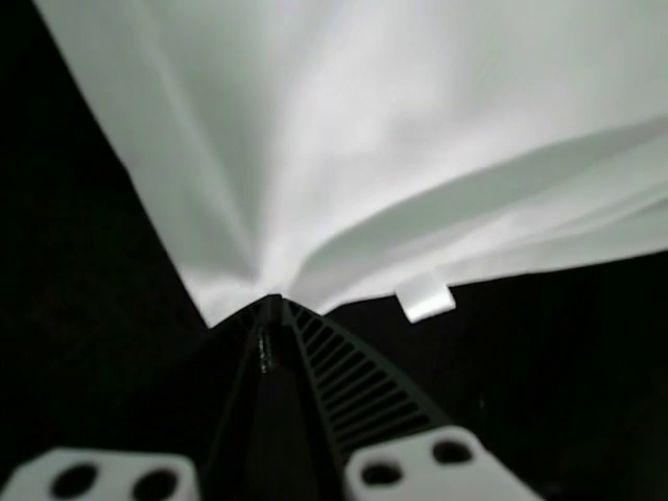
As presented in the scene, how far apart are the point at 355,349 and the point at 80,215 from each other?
90mm

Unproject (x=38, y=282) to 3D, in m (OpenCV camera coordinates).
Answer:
(-0.088, 0.012, 0.148)

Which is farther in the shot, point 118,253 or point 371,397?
point 118,253

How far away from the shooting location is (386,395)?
0.297 ft

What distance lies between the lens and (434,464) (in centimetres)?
7.3

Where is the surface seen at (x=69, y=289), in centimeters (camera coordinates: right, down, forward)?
(-7.9, 1.4, 14.9)

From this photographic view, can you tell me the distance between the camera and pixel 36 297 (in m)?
0.150

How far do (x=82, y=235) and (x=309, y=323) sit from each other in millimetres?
76

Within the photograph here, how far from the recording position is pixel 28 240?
0.463ft

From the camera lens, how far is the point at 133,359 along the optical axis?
162 mm

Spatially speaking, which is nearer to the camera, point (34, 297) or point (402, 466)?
point (402, 466)

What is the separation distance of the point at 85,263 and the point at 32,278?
18 millimetres

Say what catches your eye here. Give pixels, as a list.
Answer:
- white shirt (396, 135)

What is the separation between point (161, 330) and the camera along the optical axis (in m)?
0.157

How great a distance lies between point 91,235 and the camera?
5.56 inches

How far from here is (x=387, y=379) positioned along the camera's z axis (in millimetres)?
94

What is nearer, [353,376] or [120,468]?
[120,468]
